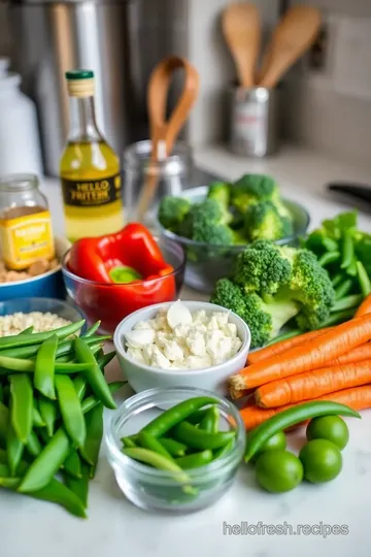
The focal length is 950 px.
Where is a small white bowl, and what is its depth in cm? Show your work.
Pixel: (179, 375)
Opposite edges: (117, 355), (246, 357)
Apparent size = √((246 - 117)² + (357 - 355)²) = 129 px
Actual size ≈ 11.0 cm
Depth = focal length · actual size / apparent size = 950 · 11.0 / 129 = 81.0 cm
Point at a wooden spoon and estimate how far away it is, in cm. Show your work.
Pixel: (160, 122)
Opposite edges: (141, 221), (180, 58)
Apparent size = √((180 - 141)² + (221 - 58)²) = 168 px
Actual size ≈ 22.1 cm
Depth = focal length · actual size / apparent size = 950 · 22.1 / 168 = 125.0 cm
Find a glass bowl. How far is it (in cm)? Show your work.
Pixel: (222, 255)
Opposite edges: (187, 259), (308, 218)
Apparent size = √((308 - 187)² + (259 - 218)²) = 128 px
Actual size ≈ 13.7 cm
Depth = focal length · actual size / apparent size = 950 · 13.7 / 128 = 101.7 cm
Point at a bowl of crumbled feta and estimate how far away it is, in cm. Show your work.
Pixel: (181, 346)
Opposite edges: (115, 349), (249, 343)
Apparent size = √((249 - 115)² + (349 - 343)²) = 134 px
Actual size ≈ 11.7 cm
Depth = focal length · actual size / apparent size = 950 · 11.7 / 134 = 82.9 cm
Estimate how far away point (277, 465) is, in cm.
74.5
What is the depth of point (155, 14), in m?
1.564
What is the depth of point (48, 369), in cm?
78.4
